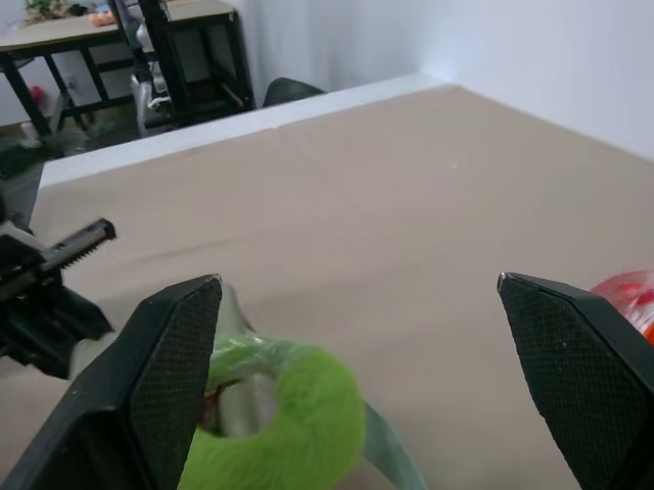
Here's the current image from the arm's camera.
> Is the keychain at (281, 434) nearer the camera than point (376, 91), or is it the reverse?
keychain at (281, 434)
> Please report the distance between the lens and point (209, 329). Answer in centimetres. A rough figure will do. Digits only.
9
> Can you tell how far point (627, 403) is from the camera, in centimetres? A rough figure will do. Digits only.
6
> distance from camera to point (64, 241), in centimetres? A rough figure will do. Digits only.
21
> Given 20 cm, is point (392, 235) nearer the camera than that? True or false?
false
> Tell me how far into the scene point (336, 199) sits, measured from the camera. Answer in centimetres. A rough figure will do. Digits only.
50
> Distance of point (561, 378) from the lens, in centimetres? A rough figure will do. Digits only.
8
